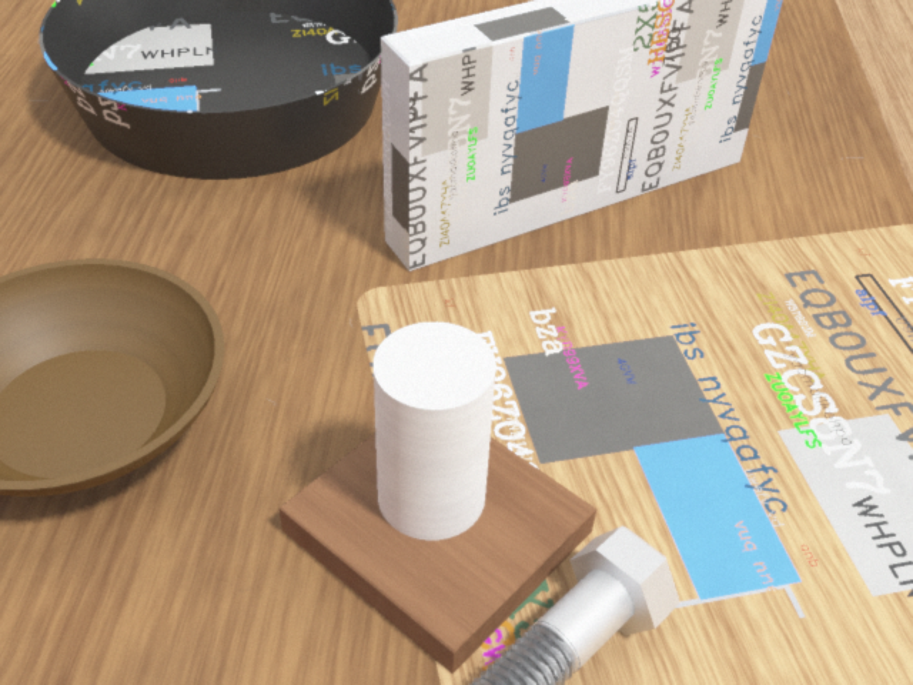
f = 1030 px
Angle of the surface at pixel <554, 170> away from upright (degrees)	0 degrees
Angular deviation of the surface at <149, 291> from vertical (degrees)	33 degrees
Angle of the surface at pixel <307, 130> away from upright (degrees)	16 degrees
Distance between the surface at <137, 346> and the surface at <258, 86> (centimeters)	16.6 cm
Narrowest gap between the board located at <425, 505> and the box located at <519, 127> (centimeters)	7.1 cm
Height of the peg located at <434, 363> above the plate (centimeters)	5.4 cm
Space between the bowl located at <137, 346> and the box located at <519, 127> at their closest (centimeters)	7.9 cm
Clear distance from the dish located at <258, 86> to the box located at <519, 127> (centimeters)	5.1 cm
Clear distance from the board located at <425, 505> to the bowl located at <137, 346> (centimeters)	3.4 cm
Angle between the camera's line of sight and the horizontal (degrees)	44 degrees
